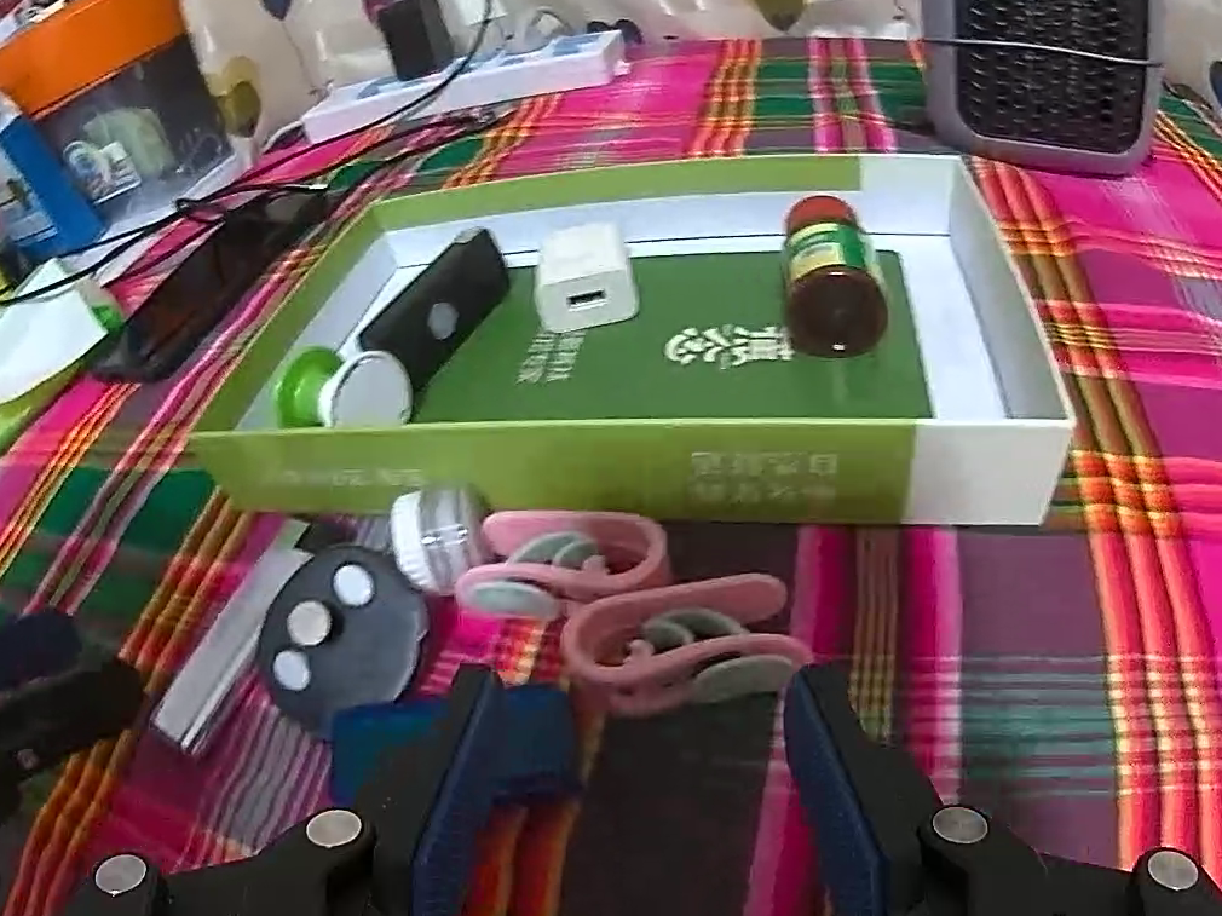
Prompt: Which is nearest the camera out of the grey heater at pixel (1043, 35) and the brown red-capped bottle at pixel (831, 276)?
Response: the brown red-capped bottle

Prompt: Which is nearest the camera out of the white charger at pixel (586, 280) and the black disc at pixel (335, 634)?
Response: the black disc

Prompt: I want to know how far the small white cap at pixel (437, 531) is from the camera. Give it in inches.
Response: around 6.6 in

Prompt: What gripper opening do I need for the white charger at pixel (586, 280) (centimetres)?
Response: around 3.2 cm

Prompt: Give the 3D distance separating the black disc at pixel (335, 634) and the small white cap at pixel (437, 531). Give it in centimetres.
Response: around 3.4 cm

